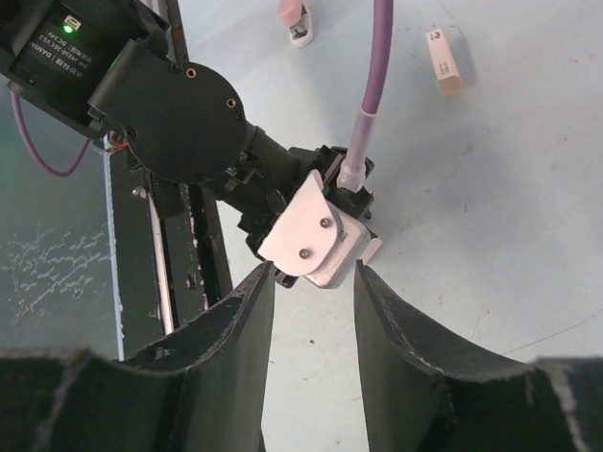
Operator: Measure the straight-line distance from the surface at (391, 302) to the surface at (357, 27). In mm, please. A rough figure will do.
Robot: It comes to 432 mm.
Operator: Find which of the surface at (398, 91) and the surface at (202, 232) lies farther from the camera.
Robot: That would be the surface at (202, 232).
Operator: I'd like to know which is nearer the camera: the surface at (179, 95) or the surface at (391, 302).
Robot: The surface at (391, 302) is the nearer one.
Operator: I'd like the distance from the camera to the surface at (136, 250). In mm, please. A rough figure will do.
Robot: It's 507 mm away.
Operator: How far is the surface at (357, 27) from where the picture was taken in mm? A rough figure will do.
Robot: It's roughly 459 mm from the lens.
